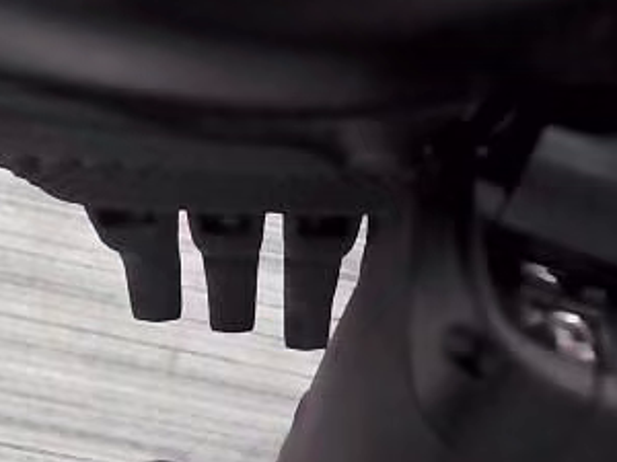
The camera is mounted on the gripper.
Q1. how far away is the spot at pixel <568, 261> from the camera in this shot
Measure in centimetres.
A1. Around 5.7 centimetres.

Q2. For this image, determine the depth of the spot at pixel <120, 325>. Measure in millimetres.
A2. I'd estimate 647 millimetres.

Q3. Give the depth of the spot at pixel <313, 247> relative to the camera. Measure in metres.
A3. 0.115 metres, roughly.

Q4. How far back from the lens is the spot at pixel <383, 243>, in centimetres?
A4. 7.4 centimetres or so.

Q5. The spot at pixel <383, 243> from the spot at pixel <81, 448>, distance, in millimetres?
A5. Approximately 617 millimetres.

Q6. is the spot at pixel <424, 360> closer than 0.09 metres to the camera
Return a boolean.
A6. True

